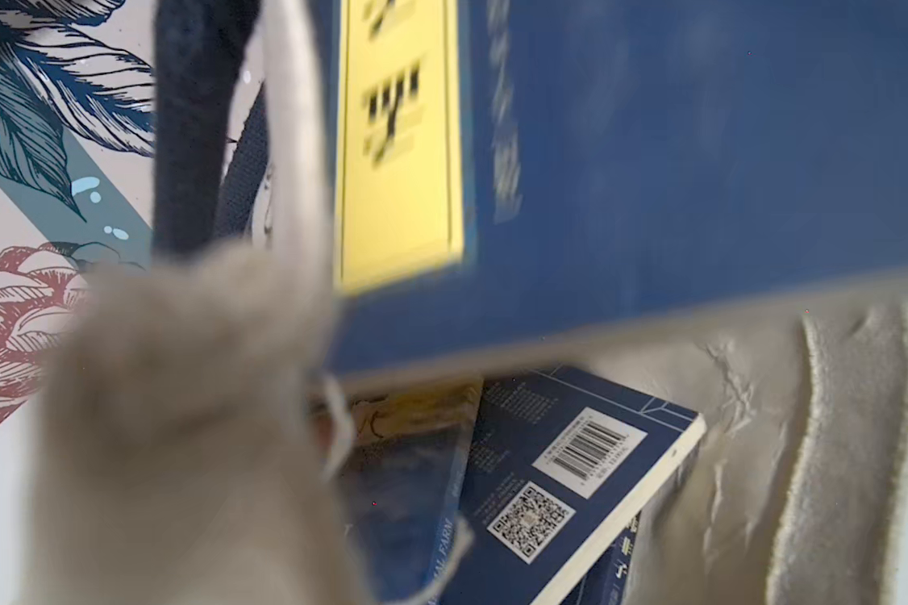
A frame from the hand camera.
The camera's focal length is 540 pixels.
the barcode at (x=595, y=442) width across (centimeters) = 3
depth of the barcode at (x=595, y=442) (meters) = 0.22
